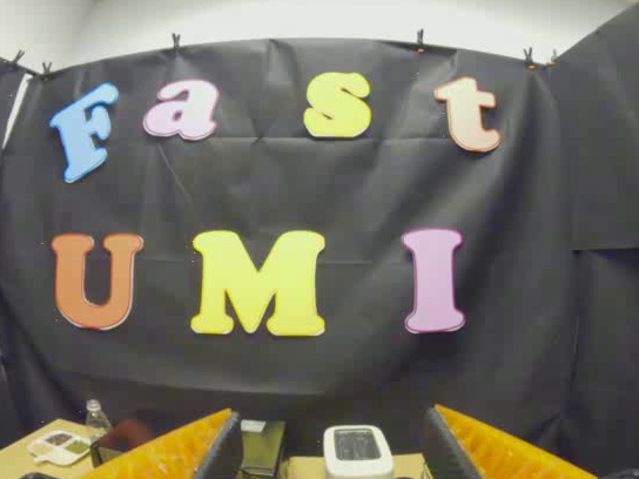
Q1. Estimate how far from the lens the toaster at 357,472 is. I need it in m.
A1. 0.51

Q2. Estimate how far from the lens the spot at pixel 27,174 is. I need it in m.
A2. 0.94

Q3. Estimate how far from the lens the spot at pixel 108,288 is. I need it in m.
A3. 0.92

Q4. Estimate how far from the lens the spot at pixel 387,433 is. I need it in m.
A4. 0.85

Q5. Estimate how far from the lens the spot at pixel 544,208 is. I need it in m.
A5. 0.96

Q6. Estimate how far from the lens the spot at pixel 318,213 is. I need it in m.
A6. 0.97

